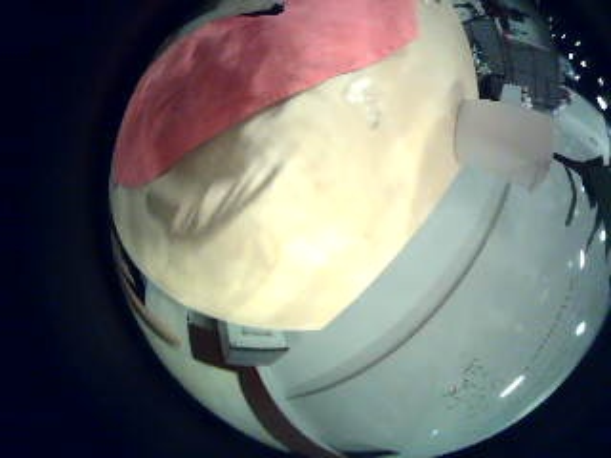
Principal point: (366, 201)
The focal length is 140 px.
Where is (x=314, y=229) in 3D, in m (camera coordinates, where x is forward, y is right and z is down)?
(0.159, -0.061, 0.033)

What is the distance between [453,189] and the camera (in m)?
0.807

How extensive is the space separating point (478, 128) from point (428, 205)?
198mm

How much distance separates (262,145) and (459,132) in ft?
1.128

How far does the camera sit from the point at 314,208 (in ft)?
0.489

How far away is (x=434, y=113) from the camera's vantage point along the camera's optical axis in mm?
204

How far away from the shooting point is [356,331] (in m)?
0.599

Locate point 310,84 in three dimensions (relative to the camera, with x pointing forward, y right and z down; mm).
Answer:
(88, -45, -92)

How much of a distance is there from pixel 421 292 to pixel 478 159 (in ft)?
2.103

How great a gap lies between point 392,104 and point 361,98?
0.148ft

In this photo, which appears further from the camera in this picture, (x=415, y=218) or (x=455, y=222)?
(x=455, y=222)

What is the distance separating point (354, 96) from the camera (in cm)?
12.3

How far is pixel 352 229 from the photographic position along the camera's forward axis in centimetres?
19.7

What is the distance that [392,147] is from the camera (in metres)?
0.181

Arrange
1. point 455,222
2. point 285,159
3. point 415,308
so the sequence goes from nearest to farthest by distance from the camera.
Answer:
1. point 285,159
2. point 415,308
3. point 455,222

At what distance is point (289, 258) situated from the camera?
0.500 ft

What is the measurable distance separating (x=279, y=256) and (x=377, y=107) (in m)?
0.203

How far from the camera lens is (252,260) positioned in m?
0.124

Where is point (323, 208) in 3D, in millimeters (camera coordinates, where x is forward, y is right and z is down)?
(156, -48, 8)

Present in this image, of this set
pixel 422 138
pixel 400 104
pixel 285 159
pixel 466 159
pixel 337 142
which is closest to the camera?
pixel 285 159

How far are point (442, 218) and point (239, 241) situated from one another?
2.797ft

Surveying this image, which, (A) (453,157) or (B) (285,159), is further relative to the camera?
(A) (453,157)

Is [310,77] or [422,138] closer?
[310,77]
